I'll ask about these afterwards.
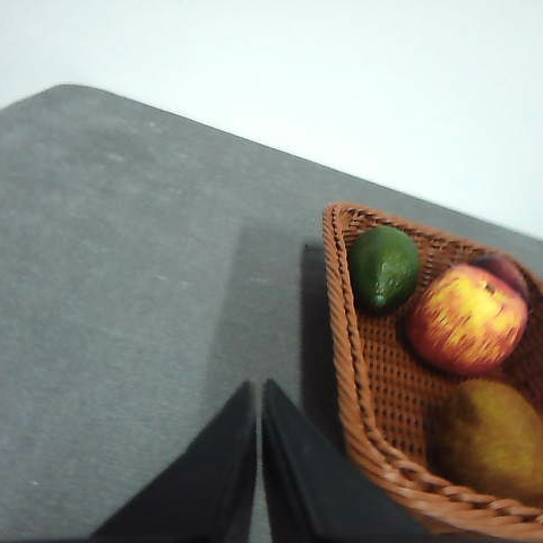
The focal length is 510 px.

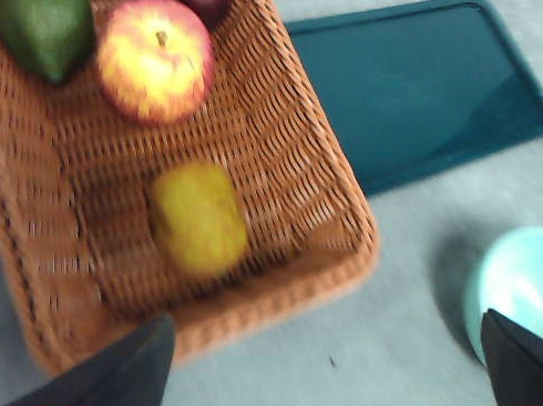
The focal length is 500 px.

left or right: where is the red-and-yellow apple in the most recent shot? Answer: left
